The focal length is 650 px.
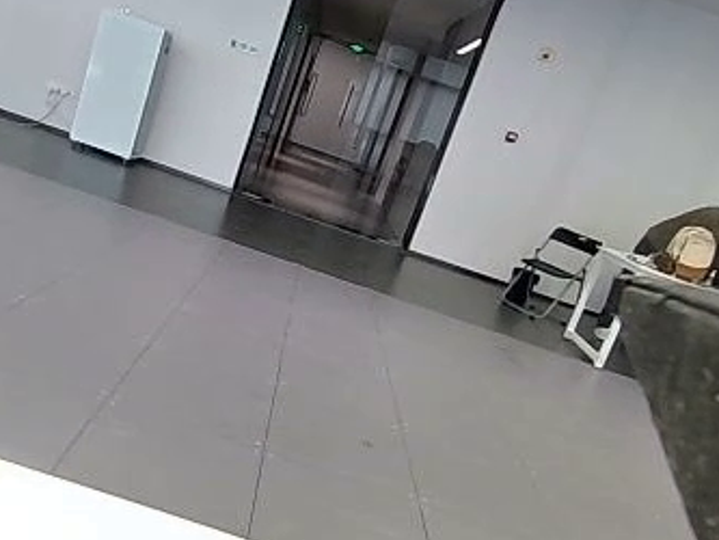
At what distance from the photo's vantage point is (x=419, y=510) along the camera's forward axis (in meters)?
1.978

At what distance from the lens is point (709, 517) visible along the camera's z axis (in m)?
0.078

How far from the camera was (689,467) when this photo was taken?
0.266 feet

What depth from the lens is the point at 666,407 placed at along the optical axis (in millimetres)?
85

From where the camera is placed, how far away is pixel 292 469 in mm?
1923

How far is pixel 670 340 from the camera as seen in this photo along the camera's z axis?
8.4cm

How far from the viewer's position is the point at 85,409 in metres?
1.816

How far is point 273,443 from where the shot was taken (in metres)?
2.011

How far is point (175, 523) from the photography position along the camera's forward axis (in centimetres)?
39.7
